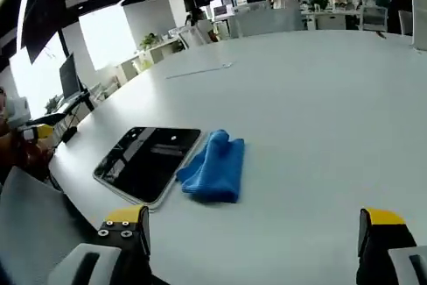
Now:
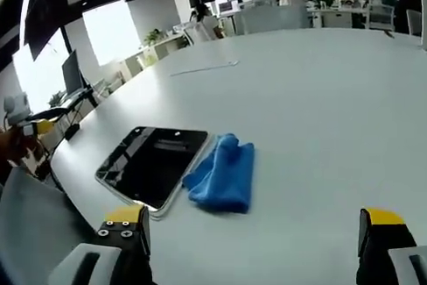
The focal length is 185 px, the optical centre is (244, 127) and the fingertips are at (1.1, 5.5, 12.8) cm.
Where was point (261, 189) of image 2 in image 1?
[252, 182]
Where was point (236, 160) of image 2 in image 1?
[227, 153]
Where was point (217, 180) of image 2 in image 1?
[208, 172]
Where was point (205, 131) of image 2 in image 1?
[198, 130]
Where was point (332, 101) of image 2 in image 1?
[322, 99]
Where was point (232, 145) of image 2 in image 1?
[223, 140]
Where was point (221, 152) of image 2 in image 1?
[213, 147]
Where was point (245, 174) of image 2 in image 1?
[235, 166]
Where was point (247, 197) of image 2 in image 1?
[237, 187]
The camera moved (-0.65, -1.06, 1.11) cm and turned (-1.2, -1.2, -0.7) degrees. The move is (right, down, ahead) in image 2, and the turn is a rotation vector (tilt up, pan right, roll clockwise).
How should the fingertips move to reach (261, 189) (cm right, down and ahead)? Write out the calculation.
Match in image 1: (252, 182)
Lens distortion: too large to triangulate
Estimated depth ≈ 20.0 cm
Right of the camera ≈ 1.9 cm
Down from the camera ≈ 7.0 cm
From the fingertips = (right, down, depth) - fingertips = (1.9, 7.0, 20.0) - (1.1, 5.5, 12.8) = (0.8, 1.5, 7.2) cm
Between the fingers? no
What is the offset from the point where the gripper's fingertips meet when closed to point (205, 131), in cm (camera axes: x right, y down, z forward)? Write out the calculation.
Match in image 1: (198, 130)
Lens distortion: small
Corrected for the turn = (198, 130) rotated by (1.2, 1.2, 0.7) degrees = (202, 126)
Shift in y = 126 - 131 = -5 px, too small to triangulate
Estimated depth ≈ 29.6 cm
Right of the camera = (x - centre x) × depth / focal length = (205 - 244) × 29.6 / 185 = -6.2 cm
Down from the camera = (y - centre y) × depth / focal length = (131 - 127) × 29.6 / 185 = 0.6 cm
From the fingertips = (right, down, depth) - fingertips = (-6.2, 0.6, 29.6) - (1.1, 5.5, 12.8) = (-7.3, -4.9, 16.8) cm
Between the fingers? no
